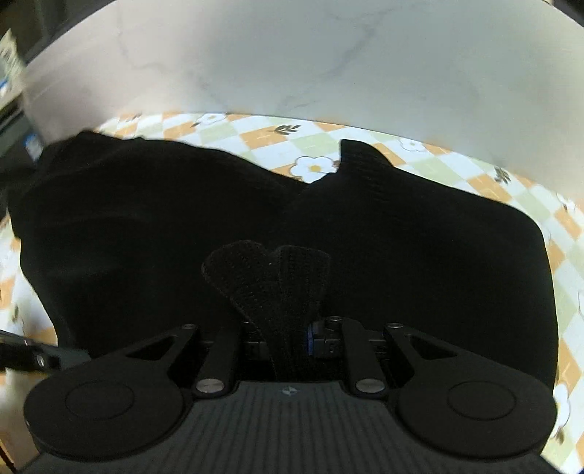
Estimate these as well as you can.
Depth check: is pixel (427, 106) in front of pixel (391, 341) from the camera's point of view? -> no
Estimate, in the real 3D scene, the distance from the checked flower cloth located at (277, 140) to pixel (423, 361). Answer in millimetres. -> Around 337mm, point to point.
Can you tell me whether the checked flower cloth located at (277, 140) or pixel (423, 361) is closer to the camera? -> Pixel (423, 361).
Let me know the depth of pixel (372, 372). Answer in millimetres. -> Around 60mm.
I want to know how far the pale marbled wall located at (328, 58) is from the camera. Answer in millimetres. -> 303mm or so.
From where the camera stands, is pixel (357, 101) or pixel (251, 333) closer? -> Closer: pixel (251, 333)
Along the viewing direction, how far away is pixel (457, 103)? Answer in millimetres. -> Close to 275mm.
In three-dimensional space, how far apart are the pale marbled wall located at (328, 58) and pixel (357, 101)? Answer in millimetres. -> 74mm
